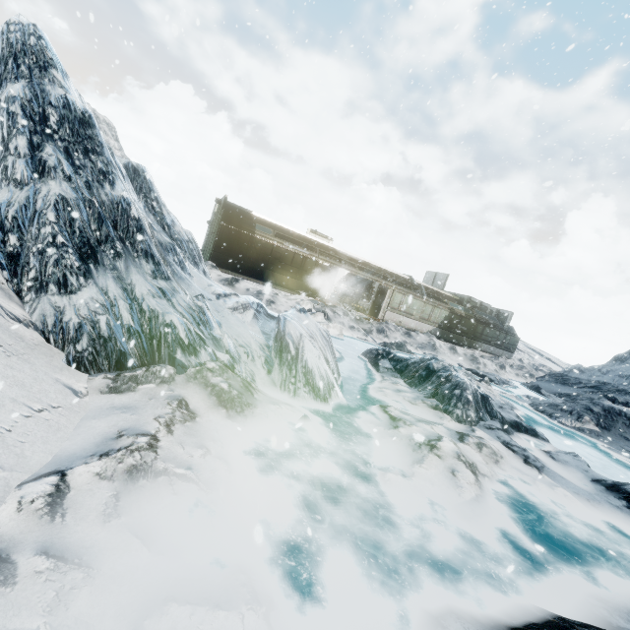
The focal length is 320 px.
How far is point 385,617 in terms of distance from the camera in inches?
107

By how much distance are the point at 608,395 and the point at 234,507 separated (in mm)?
29194

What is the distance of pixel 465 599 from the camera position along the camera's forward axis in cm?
318

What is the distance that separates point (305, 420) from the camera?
18.0 ft

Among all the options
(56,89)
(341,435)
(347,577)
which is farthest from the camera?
(56,89)

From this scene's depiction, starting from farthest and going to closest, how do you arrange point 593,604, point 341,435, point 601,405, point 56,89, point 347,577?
point 601,405
point 56,89
point 341,435
point 593,604
point 347,577

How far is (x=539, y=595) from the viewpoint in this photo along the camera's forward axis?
11.6 ft

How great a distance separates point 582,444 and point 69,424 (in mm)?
15585

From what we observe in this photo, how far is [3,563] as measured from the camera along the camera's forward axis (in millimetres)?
1983

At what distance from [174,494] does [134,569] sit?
2.43 feet

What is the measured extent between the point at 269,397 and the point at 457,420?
209 inches

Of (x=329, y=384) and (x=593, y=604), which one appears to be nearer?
(x=593, y=604)

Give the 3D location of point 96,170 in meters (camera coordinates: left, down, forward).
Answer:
(4.19, -2.77, 6.05)

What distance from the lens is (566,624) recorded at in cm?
286

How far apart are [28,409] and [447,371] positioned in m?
10.4

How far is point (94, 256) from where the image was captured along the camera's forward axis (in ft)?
17.4

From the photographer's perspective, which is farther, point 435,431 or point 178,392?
point 435,431

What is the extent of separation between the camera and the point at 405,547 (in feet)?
11.9

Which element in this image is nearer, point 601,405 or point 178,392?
point 178,392

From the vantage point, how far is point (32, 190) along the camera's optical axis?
17.0 feet

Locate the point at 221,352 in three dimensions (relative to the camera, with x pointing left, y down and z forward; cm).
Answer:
(179, 73, 608)

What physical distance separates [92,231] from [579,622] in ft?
26.5

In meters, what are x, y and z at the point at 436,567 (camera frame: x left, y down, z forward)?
(-1.36, 2.83, 3.53)
